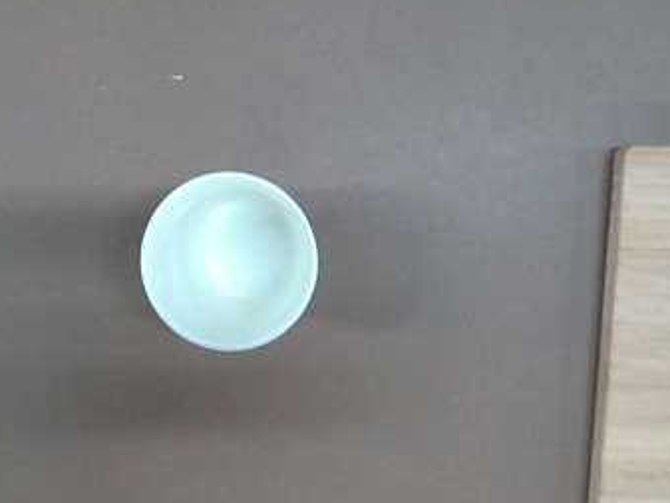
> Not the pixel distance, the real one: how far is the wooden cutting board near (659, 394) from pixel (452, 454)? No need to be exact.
0.11m.
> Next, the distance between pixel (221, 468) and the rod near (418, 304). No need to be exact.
I can't see the rod here.
